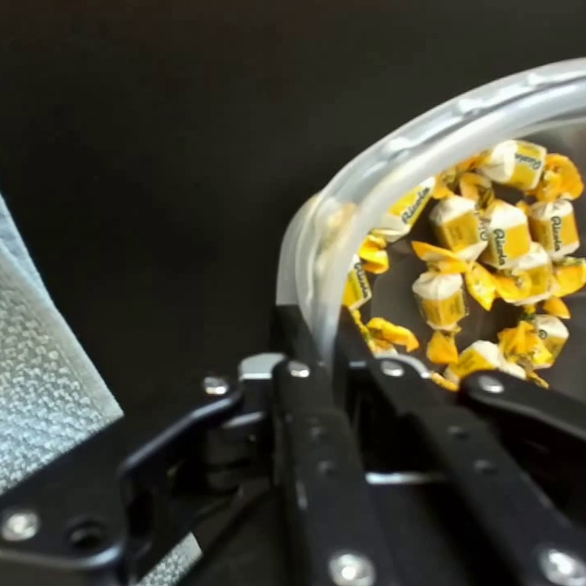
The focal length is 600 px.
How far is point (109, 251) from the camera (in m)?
0.196
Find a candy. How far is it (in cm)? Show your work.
Pixel: (506, 235)
Edge pixels: (505, 264), (511, 205)
Apparent span = √((511 - 505)² + (264 - 205)²) = 59 px
Physical span ≈ 2.0 cm
Distance = focal length × physical span / apparent span = 600 × 2.0 / 59 = 20.3 cm
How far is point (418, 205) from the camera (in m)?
0.192
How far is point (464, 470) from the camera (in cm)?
8.9
